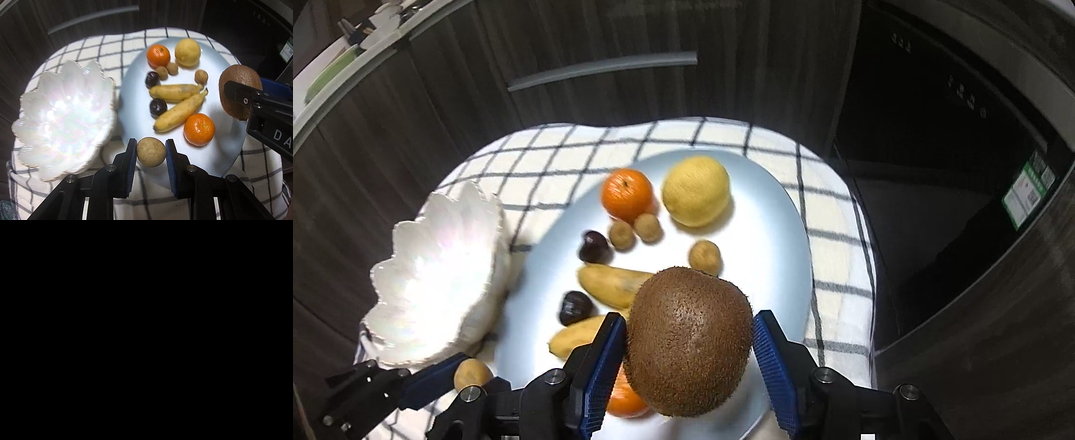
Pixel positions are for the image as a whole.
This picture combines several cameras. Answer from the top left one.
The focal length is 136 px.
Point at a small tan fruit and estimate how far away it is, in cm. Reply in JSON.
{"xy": [151, 152], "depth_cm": 10.5}
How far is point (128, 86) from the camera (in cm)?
22.9
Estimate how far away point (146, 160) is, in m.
0.105
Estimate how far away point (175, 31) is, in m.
0.351
